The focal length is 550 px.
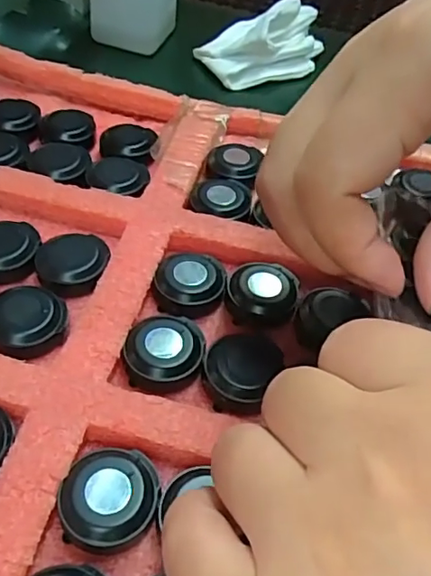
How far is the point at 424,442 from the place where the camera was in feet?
0.321

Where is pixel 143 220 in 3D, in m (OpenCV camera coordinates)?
(-0.032, -0.030, 0.246)

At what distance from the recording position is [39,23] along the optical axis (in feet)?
1.291

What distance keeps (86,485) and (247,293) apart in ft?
0.319

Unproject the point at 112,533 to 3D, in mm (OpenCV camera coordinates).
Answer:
(-30, 71, 158)

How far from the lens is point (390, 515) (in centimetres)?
9.5

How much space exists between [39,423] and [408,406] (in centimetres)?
11.9

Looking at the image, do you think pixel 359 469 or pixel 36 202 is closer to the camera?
pixel 359 469

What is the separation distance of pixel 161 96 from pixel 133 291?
0.150m

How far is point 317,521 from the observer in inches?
4.00

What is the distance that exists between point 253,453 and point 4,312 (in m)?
0.121

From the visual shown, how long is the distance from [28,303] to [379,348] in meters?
0.136

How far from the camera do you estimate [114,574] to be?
0.159 metres

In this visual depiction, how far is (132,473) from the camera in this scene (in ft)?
0.552

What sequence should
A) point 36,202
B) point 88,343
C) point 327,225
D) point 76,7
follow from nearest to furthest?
1. point 327,225
2. point 88,343
3. point 36,202
4. point 76,7

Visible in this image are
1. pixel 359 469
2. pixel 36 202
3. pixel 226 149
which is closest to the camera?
pixel 359 469

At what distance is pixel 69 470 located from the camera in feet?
0.552

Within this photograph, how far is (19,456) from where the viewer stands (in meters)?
0.168

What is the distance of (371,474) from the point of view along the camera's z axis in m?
0.100

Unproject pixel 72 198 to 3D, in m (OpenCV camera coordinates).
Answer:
(-0.066, -0.041, 0.250)

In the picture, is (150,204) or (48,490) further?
(150,204)

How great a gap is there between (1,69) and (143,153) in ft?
0.360

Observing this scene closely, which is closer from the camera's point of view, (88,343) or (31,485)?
(31,485)
